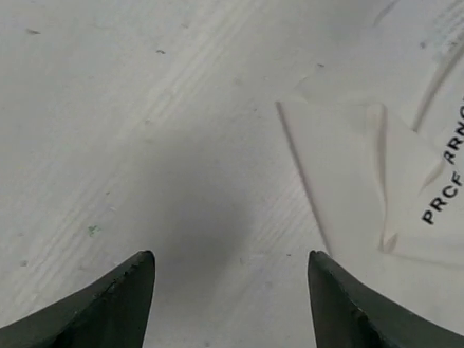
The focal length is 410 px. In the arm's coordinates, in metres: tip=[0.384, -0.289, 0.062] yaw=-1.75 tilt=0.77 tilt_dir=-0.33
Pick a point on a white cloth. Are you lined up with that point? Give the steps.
White cloth: at (449, 123)
Where the gripper would land if lowered straight down: (222, 234)
Gap right in the image ~ 0.116 m
Gap up in the image ~ 0.055 m
Image right, in the arm's axes = (cos(yaw), sin(yaw)) = (cos(-1.75), sin(-1.75)) = (-0.178, -0.984)
Image up, in the arm's axes = (-sin(yaw), cos(yaw)) = (0.984, -0.178)
Move = gap right * image right + gap up * image up = 0.116 * (-0.178, -0.984) + 0.055 * (0.984, -0.178) = (0.033, -0.124) m
New position = tip + move = (0.384, -0.289) + (0.033, -0.124) = (0.417, -0.413) m
Distance to move = sqrt(0.033**2 + (-0.124)**2) = 0.128 m
Lined up (within 0.02 m)? 0.128 >= 0.02, so no
